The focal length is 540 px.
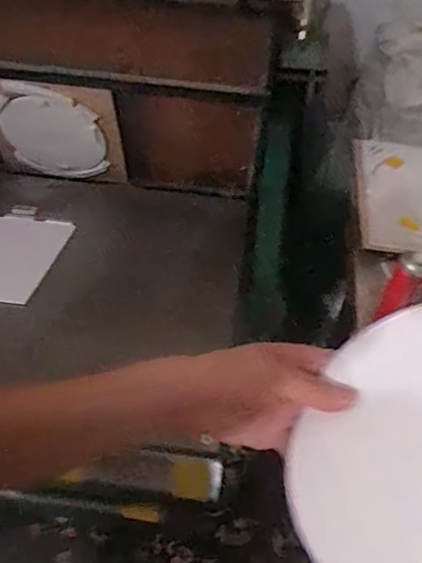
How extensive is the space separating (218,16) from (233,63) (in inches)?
4.98

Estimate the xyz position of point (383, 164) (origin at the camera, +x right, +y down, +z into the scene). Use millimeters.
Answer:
(384, -261, 1205)

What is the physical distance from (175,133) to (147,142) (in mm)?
77

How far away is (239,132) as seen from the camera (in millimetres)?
1180

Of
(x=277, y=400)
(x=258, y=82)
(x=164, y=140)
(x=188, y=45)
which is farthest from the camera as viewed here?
(x=164, y=140)

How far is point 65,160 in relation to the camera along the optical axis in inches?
51.10

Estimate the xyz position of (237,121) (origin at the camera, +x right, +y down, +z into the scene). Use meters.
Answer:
(0.058, -0.345, 1.156)

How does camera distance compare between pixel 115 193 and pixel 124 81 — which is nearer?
pixel 124 81

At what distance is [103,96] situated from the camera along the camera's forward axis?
43.74 inches

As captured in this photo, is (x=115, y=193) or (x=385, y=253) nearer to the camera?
(x=385, y=253)

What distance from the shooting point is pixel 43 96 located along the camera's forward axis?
1111mm

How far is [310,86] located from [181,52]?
0.997 ft

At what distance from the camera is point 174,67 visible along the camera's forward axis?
39.49 inches

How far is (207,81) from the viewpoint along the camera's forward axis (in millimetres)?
1046

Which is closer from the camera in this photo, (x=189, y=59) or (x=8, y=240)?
(x=189, y=59)

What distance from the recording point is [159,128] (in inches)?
44.84

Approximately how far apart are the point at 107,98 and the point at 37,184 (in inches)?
11.12

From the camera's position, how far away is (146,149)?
3.998 ft

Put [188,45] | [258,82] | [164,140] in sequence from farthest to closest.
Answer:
[164,140] → [258,82] → [188,45]

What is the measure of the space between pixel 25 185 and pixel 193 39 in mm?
538

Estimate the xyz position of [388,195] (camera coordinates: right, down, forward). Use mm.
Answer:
(396, -193, 1208)

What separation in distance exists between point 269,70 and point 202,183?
33.8 centimetres

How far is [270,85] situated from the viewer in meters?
1.06
